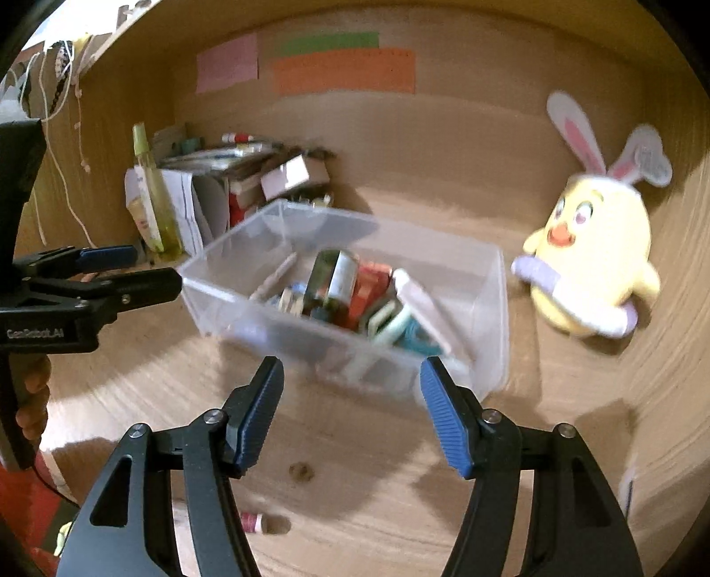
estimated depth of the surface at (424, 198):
0.354 meters
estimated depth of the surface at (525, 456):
0.058 meters
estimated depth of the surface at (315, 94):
0.308 meters
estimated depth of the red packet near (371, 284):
0.265 meters
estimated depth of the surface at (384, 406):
0.195 meters
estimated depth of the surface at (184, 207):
0.304 meters
